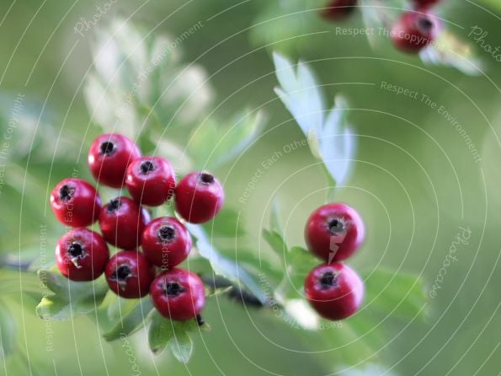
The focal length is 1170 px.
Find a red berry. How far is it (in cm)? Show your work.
Location: (334, 232)
Endpoints: (306, 245), (362, 220)
Span in the image = sqrt((362 - 306)^2 + (245 - 220)^2) = 61 px
Physical span: about 1.0 cm
Depth = focal length * physical span / span in the image = 1170 * 1.0 / 61 = 19.2 cm
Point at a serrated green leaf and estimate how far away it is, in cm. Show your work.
Location: (69, 296)
Endpoints: (42, 298), (107, 292)
Span in the image = sqrt((107 - 42)^2 + (298 - 292)^2) = 65 px
Physical span: about 1.0 cm
Depth = focal length * physical span / span in the image = 1170 * 1.0 / 65 = 18.0 cm
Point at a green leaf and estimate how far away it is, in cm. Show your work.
Location: (316, 121)
Endpoints: (277, 52), (349, 175)
Span in the image = sqrt((349 - 277)^2 + (175 - 52)^2) = 143 px
Physical span: about 2.5 cm
Depth = focal length * physical span / span in the image = 1170 * 2.5 / 143 = 20.5 cm
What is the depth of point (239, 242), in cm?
19.8
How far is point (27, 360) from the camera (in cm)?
24.7
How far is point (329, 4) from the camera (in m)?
0.220
